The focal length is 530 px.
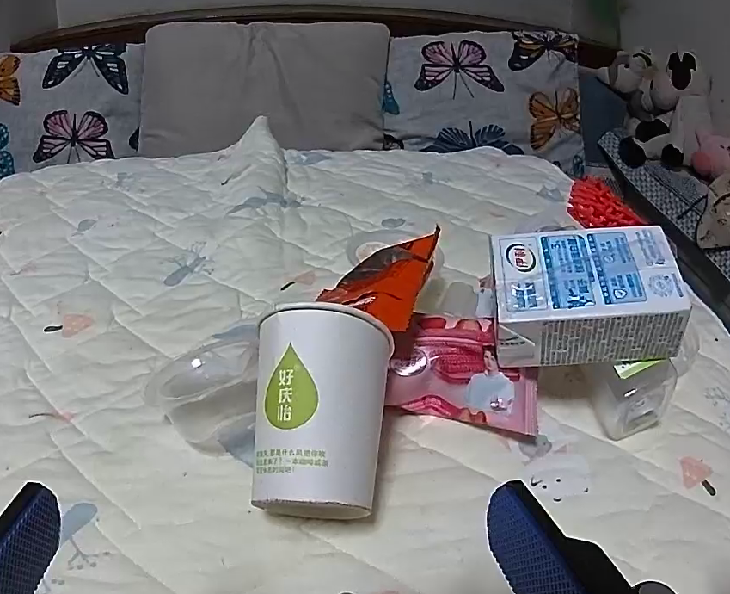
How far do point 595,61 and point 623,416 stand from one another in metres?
1.459

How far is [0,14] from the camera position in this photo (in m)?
1.167

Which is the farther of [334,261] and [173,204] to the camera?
[173,204]

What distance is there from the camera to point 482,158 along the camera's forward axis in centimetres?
66.8

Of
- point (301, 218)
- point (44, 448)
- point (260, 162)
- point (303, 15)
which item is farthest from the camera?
point (303, 15)

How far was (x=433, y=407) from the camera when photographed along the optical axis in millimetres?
287

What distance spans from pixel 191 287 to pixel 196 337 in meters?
0.061

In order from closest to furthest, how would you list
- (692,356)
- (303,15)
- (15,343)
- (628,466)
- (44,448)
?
(44,448), (628,466), (15,343), (692,356), (303,15)

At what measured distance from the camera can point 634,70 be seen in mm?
1289

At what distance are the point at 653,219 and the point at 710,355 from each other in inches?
41.72

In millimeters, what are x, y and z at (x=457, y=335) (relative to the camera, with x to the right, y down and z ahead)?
(51, 20, 289)

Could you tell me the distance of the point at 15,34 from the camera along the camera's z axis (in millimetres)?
1283

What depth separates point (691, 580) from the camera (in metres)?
0.205

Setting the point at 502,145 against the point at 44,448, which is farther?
the point at 502,145

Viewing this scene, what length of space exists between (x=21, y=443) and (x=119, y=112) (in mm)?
1081

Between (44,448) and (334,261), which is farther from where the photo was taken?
(334,261)

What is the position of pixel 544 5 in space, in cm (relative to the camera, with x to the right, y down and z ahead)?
(78.3, -118.4, 185.4)

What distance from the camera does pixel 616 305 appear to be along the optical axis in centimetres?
24.2

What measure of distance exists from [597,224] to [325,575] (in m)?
0.305

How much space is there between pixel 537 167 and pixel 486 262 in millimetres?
291

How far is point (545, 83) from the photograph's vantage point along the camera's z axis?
1.225m

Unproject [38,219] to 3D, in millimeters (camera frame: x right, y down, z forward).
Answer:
(-335, -88, 472)

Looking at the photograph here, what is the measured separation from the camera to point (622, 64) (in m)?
1.311
